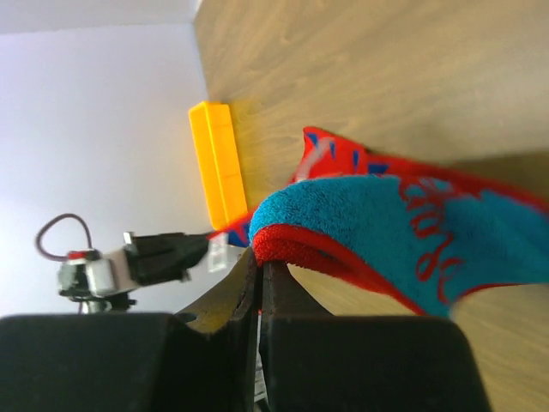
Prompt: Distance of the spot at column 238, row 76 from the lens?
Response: Depth: 0.720 m.

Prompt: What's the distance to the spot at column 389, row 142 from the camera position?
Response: 0.354 m or so.

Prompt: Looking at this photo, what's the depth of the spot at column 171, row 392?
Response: Roughly 0.033 m.

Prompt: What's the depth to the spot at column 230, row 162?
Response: Approximately 0.841 m.

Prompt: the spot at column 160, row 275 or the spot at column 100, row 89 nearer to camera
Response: It's the spot at column 160, row 275.

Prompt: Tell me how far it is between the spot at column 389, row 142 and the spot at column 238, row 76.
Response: About 0.468 m apart.

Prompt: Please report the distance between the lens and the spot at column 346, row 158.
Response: I'd say 0.420 m.

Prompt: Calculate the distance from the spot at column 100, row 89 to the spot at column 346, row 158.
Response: They're about 0.827 m apart.

